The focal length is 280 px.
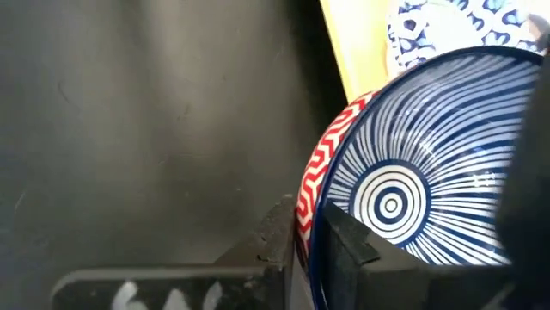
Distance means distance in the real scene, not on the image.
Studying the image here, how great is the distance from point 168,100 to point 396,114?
0.19 meters

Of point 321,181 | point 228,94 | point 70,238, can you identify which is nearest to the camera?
point 321,181

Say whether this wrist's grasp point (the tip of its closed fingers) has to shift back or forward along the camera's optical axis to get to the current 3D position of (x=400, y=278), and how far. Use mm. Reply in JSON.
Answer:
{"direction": "back", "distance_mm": 68}

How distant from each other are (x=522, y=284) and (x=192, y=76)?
10.22 inches

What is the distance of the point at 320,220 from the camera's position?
0.278 ft

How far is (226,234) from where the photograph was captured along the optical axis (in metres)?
0.24

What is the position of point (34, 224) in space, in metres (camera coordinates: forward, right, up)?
(0.188, -0.165, -0.045)

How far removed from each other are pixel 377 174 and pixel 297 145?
0.17m

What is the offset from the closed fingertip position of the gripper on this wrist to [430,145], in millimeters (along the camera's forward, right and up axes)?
(14, 58, 25)

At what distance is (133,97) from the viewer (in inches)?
8.99

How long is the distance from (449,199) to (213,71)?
0.717ft

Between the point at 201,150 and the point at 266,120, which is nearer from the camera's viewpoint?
the point at 201,150

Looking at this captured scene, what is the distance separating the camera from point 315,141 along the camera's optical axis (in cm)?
30.0

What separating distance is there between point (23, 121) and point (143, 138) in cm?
7.8

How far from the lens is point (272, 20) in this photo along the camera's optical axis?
0.30 meters

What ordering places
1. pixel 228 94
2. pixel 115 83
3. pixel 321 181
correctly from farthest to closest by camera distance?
pixel 228 94 → pixel 115 83 → pixel 321 181

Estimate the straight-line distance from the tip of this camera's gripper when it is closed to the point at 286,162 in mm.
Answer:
171

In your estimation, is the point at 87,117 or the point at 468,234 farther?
the point at 87,117

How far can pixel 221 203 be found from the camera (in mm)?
245

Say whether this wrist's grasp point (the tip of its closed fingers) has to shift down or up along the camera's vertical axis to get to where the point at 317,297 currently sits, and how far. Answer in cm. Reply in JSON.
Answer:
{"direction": "down", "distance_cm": 2.3}

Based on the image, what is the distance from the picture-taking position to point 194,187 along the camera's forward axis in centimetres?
23.7

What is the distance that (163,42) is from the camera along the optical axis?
24.7cm

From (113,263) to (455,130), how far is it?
0.762 ft

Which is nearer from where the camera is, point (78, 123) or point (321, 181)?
point (321, 181)

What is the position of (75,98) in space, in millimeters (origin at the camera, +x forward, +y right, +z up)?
(210, -154, 45)

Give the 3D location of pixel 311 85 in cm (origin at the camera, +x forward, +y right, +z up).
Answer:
(31.0, 3.8, 8.0)

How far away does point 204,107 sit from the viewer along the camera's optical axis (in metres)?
0.25
